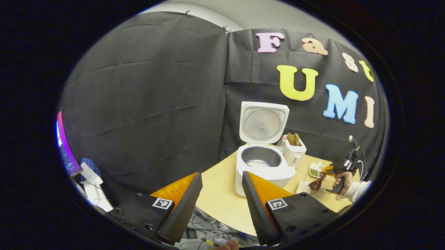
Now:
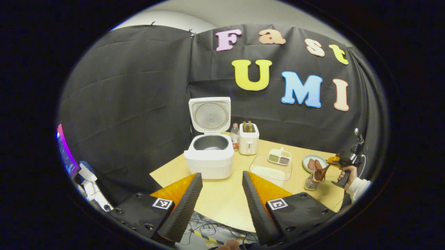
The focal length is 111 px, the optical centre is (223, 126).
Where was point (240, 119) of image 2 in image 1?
hidden
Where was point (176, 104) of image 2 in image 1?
[209, 105]
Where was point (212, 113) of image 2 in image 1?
[265, 121]
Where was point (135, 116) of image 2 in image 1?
[161, 114]
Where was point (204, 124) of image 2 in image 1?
[253, 134]
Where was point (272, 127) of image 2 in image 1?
[311, 140]
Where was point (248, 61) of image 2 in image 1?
[294, 69]
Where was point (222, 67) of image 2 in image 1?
[265, 70]
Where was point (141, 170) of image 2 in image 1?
[160, 176]
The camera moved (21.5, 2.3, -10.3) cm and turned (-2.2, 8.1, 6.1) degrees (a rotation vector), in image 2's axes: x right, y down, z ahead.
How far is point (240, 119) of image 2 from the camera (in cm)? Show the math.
Match in image 1: hidden, so can't triangulate
Estimated depth ≈ 110.6 cm
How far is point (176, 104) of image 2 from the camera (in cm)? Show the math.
Match in image 1: (209, 105)
Lens distortion: too large to triangulate
Estimated depth ≈ 112.4 cm
